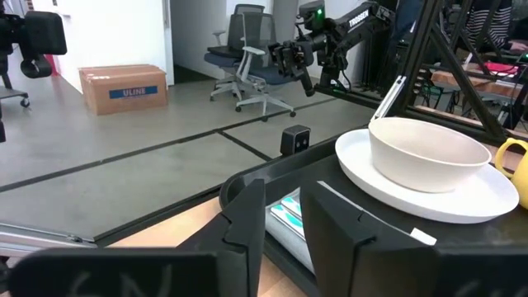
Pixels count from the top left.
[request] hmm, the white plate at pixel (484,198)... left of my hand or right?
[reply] Looks like right.
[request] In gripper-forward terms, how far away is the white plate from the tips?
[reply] Estimated 22.6cm.
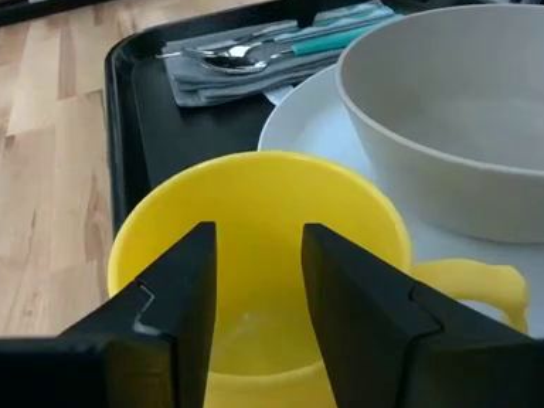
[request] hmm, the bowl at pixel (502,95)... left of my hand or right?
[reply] Looks like right.
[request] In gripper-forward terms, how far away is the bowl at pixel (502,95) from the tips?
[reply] Estimated 19.4cm.
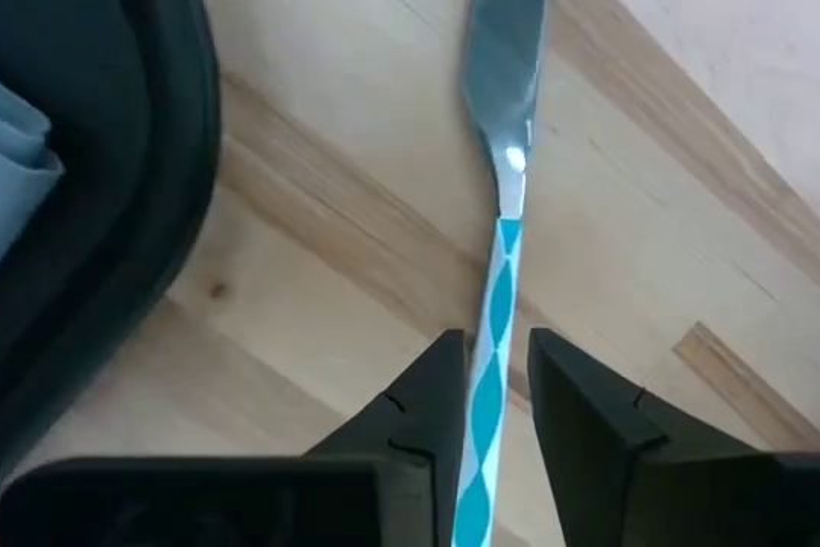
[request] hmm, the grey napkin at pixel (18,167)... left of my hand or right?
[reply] Looks like left.
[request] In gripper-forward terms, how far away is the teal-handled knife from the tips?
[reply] Estimated 3.7cm.
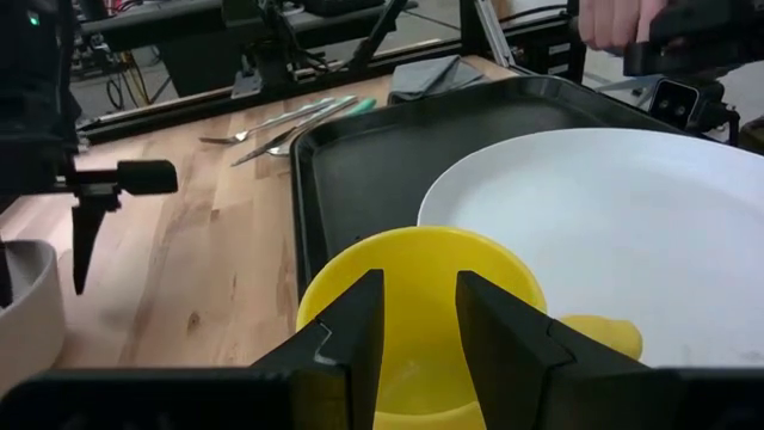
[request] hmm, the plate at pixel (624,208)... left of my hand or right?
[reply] Looks like right.
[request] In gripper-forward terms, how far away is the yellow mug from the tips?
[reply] Estimated 6.4cm.
